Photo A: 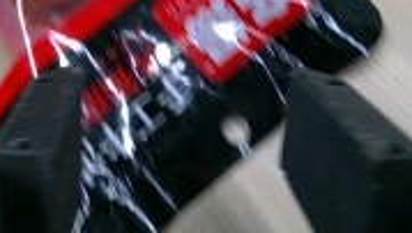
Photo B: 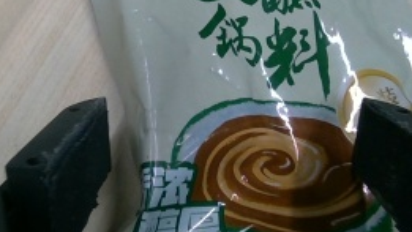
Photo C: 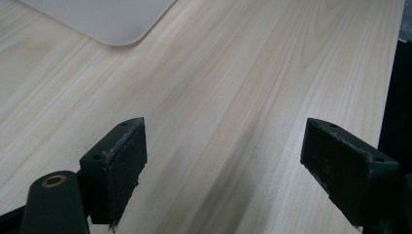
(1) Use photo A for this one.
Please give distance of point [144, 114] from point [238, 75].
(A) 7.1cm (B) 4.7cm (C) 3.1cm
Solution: C
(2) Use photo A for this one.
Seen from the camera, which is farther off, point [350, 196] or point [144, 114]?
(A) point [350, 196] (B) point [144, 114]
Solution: B
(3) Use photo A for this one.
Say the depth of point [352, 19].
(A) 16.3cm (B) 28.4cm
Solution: A
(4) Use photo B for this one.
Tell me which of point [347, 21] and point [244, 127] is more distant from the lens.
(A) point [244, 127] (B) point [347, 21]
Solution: B
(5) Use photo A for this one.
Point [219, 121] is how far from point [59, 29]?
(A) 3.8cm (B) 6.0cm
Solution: B
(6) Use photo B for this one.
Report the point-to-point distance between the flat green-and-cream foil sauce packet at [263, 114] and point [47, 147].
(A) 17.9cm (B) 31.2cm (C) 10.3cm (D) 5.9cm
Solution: D
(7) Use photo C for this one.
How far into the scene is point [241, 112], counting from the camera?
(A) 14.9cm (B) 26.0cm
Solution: A
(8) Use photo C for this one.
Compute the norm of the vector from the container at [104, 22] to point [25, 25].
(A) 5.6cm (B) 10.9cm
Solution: A
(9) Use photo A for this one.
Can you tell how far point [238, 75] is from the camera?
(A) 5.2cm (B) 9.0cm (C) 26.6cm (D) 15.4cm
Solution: D
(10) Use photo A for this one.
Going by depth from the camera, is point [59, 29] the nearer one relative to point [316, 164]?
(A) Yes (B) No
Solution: B
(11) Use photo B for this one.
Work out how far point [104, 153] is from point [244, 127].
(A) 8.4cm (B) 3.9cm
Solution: B
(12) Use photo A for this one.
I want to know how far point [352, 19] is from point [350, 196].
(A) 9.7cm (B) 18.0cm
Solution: A
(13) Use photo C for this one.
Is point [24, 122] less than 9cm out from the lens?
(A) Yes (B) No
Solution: B
